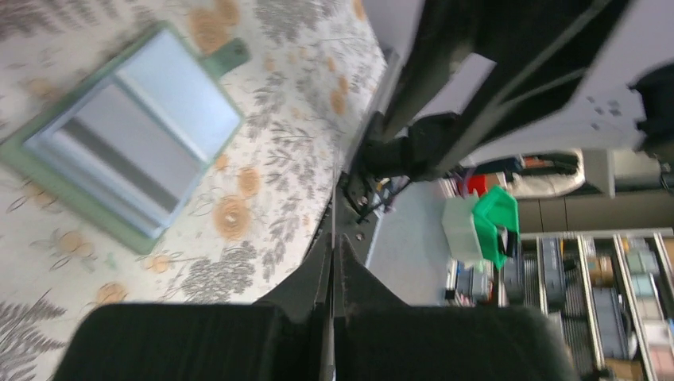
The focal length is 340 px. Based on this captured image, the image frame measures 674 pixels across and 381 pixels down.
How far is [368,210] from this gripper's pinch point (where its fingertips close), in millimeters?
366

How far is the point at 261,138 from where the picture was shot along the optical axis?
0.361 meters

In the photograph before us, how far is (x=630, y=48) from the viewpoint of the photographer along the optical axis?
56.8cm

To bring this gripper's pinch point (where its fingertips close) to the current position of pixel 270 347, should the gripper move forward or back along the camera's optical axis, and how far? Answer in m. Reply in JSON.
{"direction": "back", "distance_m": 0.117}

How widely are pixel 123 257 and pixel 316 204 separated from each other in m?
0.233

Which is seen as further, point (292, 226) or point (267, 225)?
point (292, 226)

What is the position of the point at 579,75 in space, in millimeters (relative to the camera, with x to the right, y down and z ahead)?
(105, -52, 148)

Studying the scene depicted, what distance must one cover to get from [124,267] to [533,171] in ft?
5.078

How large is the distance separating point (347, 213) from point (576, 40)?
36.4 cm

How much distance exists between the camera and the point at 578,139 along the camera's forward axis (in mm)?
388

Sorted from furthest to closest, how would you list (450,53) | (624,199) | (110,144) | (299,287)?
(624,199) > (110,144) > (450,53) > (299,287)

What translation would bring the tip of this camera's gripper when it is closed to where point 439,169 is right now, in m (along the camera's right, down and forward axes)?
(0.047, -0.030, 0.004)

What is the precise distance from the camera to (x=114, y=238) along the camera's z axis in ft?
0.746

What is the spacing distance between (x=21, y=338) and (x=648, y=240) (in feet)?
15.200

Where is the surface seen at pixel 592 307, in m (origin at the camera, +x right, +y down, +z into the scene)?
(2.431, 1.088, 3.237)

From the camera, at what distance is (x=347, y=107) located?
0.528 m

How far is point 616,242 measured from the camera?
3.501 metres

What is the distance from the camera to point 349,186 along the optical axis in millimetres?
485

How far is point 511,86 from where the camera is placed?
134 millimetres

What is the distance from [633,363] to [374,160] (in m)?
3.747

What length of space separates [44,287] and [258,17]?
0.319 m

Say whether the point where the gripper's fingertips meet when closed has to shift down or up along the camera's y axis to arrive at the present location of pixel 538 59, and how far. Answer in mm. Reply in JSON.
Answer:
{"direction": "up", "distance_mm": 69}

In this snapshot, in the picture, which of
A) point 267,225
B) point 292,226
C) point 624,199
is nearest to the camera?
point 267,225

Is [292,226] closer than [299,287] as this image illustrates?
No

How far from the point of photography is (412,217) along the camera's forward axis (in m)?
0.706

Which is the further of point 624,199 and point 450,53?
point 624,199

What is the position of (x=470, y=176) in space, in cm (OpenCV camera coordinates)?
(35.9, -4.8, 93.2)
